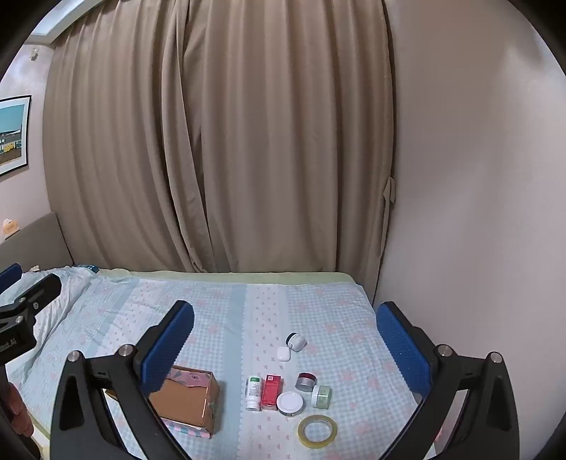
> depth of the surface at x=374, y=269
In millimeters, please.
1046 mm
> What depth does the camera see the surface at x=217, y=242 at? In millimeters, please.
1069 mm
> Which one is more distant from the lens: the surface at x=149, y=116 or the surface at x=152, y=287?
The surface at x=152, y=287
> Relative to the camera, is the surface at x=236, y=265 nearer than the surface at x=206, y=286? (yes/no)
No
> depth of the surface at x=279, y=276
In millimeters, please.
1045 mm
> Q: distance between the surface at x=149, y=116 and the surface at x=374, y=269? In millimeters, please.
1330 mm
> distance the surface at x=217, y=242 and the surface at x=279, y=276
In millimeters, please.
358 mm
